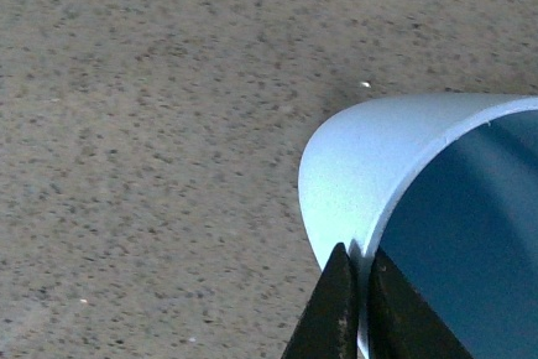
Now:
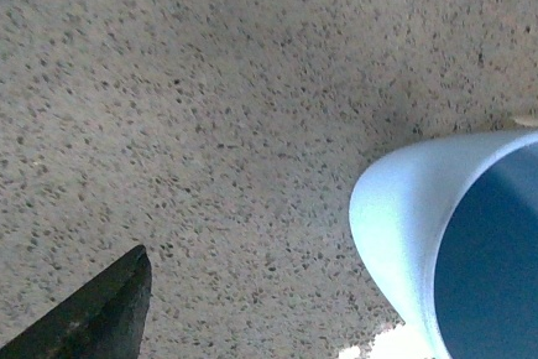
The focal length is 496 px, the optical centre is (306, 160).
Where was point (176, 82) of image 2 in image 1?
[419, 25]
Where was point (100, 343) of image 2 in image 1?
on the gripper
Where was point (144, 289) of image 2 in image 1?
on the gripper
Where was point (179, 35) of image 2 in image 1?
out of view
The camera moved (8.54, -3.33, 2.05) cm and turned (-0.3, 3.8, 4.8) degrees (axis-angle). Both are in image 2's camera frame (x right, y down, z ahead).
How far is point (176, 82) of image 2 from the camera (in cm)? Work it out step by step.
Match in image 1: (419, 25)
Lens distortion: small
Without the rotation = (419, 25) rotated by (0.3, -3.8, -4.8) degrees = (373, 16)
Shift in x = 373 − 176 = 197 px
Pixels from centre = 373 − 306 = 67 px
Depth = (focal length × move right − pixels from centre × move ahead) / shift = (496 × 8.54 − 67 × 2.05) / 197 = (4235.84 − 137.35) / 197 = 4098.49 / 197 = 20.8 cm
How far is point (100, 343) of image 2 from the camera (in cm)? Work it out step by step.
Match in image 1: it moves with the camera, so can't triangulate
Depth by eye ≈ 8.0 cm
